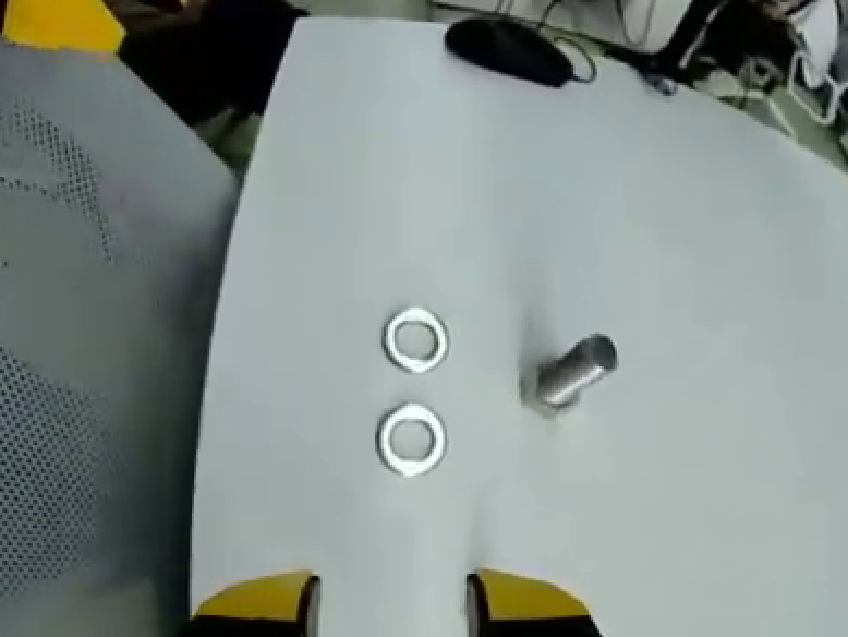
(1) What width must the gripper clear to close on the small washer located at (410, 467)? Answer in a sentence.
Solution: The small washer located at (410, 467) is approximately 3.5 centimeters in width.
